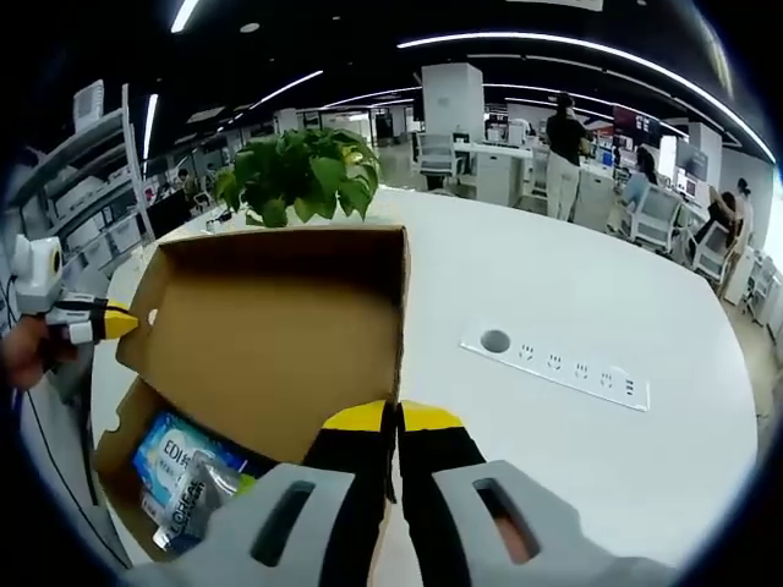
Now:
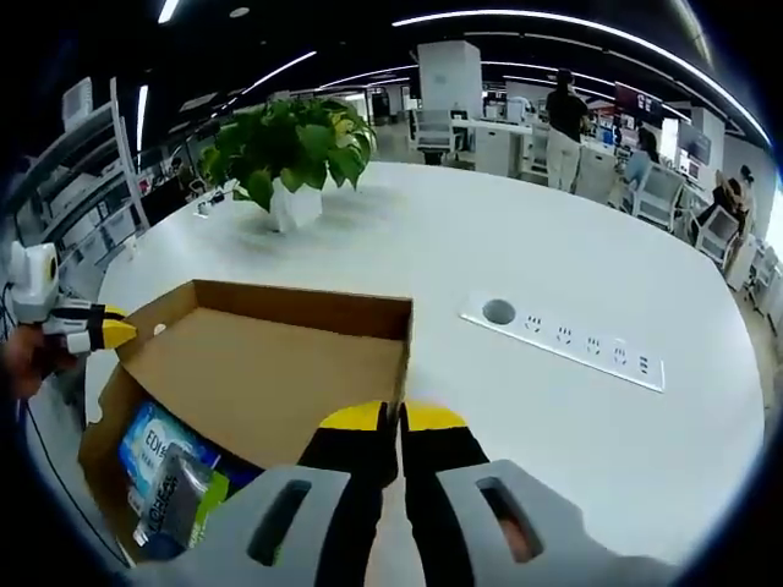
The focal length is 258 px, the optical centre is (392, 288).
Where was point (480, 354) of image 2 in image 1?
[477, 379]
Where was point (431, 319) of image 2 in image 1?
[433, 347]
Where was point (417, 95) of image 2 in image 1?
[421, 118]
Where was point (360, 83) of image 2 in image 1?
[364, 104]
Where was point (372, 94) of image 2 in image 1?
[376, 115]
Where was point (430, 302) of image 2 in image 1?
[430, 331]
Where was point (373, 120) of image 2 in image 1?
[377, 141]
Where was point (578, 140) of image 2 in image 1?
[577, 163]
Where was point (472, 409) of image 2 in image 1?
[470, 427]
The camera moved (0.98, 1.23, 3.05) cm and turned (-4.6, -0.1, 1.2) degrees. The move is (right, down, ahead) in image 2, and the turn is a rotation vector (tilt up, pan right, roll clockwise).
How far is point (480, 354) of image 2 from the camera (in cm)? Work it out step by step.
Same point in image 1: (477, 379)
Lens distortion: small
With the camera's turn undone = (477, 379) rotated by (4.6, 0.1, -1.2) degrees = (477, 355)
Shift in x = 477 − 480 = -3 px, too small to triangulate
Depth by eye ≈ 25.0 cm
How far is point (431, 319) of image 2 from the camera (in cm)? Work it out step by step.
Same point in image 1: (433, 347)
Lens distortion: small
With the camera's turn undone = (433, 347) rotated by (4.6, 0.1, -1.2) degrees = (434, 325)
Shift in y = 325 − 319 = 6 px, too small to triangulate
Depth by eye ≈ 29.4 cm
